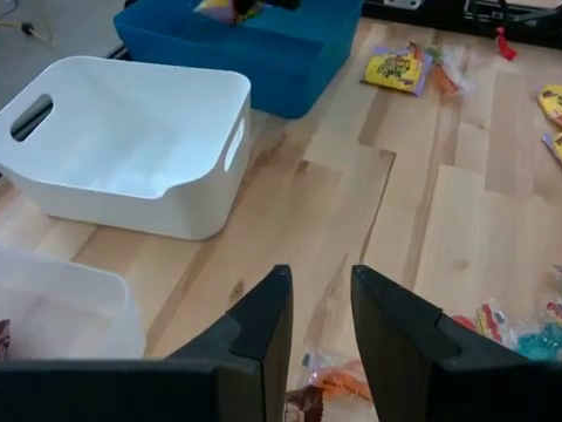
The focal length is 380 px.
Out of the white handled plastic tray located at (121, 140) and the spot at pixel (101, 331), which one is the farther away? Tell me briefly.
Answer: I'd go with the white handled plastic tray located at (121, 140).
What's the distance from my viewpoint to the spot at pixel (276, 92), in cm? Tell me briefly.
Answer: Depth: 40 centimetres.
Is the spot at pixel (453, 110) less than 60 centimetres out from the lens? Reply YES or NO.
Answer: YES.
